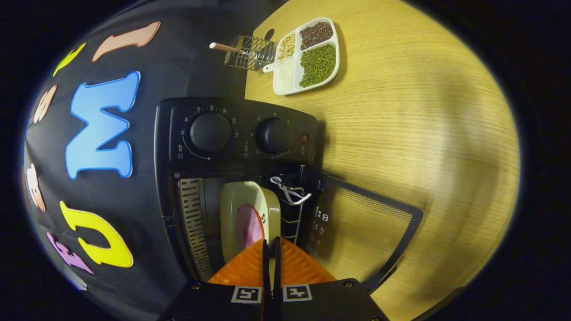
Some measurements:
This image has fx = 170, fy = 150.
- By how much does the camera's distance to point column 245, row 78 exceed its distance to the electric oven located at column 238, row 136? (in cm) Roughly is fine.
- 29 cm
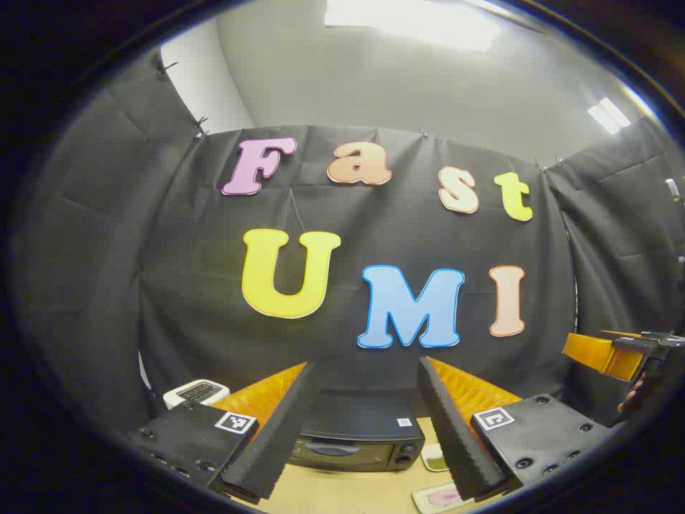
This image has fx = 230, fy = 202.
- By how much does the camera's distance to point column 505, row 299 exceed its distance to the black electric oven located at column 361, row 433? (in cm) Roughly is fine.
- 31 cm
